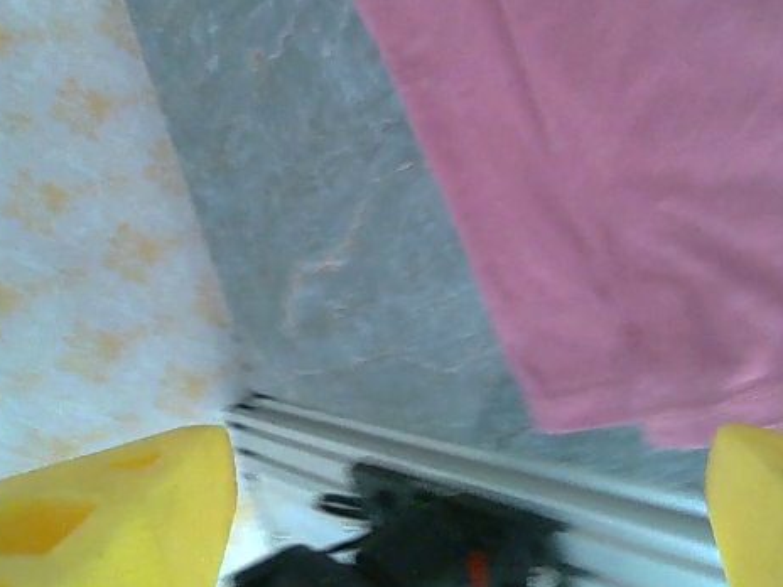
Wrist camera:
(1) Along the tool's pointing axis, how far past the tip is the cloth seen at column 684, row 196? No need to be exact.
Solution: Approximately 17 centimeters
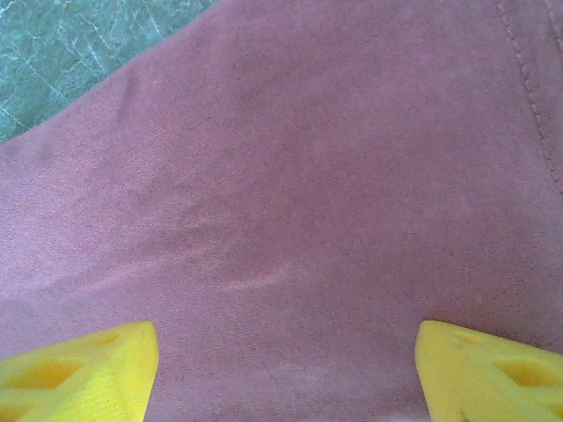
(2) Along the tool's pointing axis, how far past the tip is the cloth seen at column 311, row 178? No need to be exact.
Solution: Approximately 2 centimeters
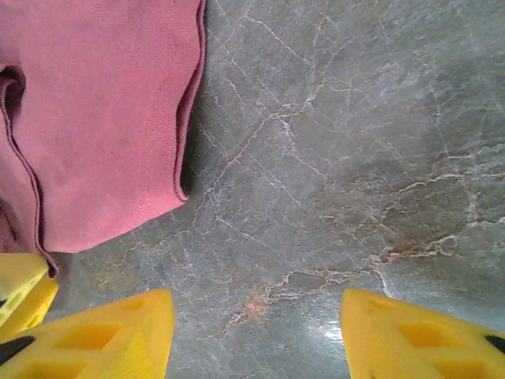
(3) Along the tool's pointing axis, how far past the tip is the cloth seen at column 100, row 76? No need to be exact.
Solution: Approximately 10 centimeters
